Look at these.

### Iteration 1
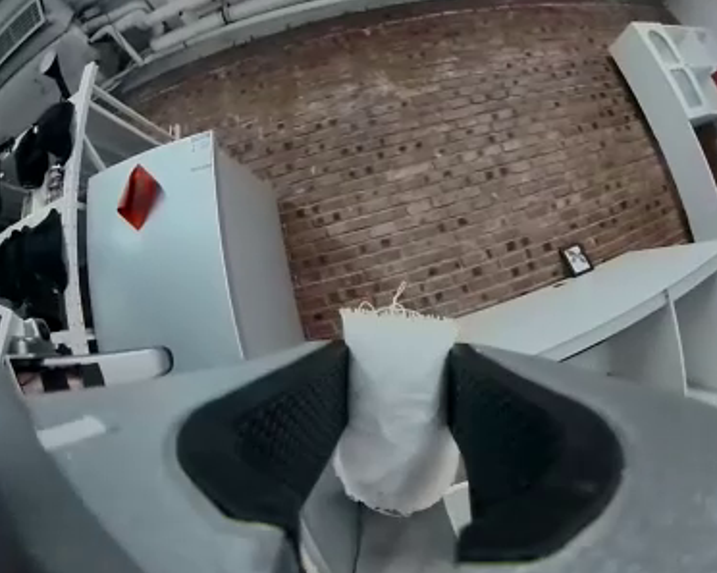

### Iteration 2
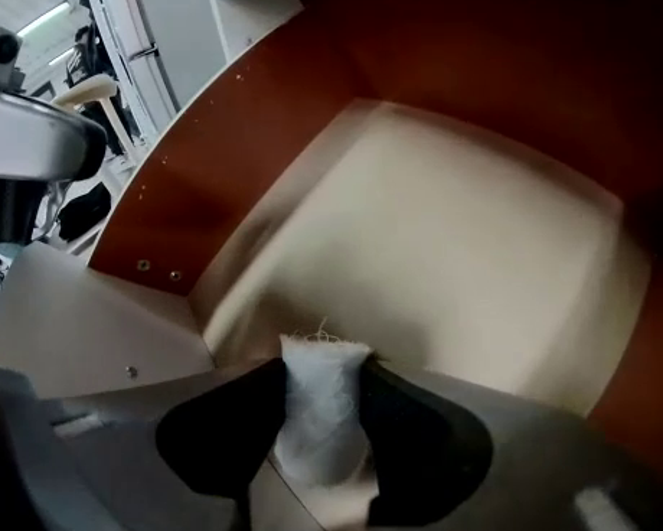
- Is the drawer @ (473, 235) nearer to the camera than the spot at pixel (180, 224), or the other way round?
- Checking the spot at pixel (180, 224) against the drawer @ (473, 235), the one with less depth is the drawer @ (473, 235).
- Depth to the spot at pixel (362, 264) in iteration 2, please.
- The distance between the lens and the spot at pixel (362, 264) in iteration 2 is 0.13 m.
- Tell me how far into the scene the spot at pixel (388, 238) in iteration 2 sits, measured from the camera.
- The distance from the camera to the spot at pixel (388, 238) in iteration 2 is 0.13 m.
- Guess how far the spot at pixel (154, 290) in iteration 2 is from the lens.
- The distance between the lens and the spot at pixel (154, 290) in iteration 2 is 0.16 m.
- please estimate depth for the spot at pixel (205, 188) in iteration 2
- The z-distance from the camera to the spot at pixel (205, 188) in iteration 2 is 0.15 m.
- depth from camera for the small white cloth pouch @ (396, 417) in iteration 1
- The small white cloth pouch @ (396, 417) in iteration 1 appears at a camera distance of 0.11 m.
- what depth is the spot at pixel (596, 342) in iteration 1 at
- Along the camera's viewing axis, the spot at pixel (596, 342) in iteration 1 is 0.64 m out.
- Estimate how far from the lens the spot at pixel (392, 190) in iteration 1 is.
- Measured from the camera, the spot at pixel (392, 190) in iteration 1 is 1.23 m away.
